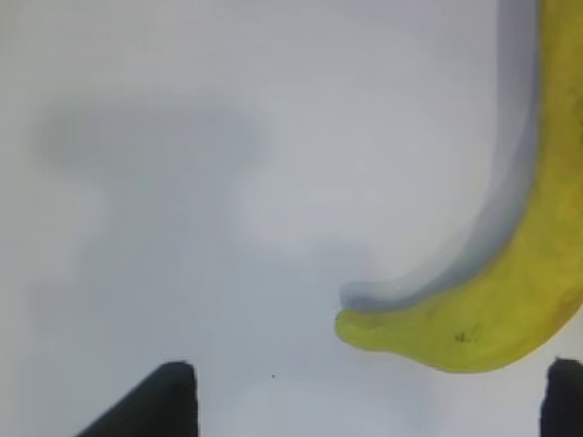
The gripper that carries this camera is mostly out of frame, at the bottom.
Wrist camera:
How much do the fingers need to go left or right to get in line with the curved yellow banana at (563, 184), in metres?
It comes to 0.061 m to the right.

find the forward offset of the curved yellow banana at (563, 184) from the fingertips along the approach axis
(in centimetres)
10.3 cm.

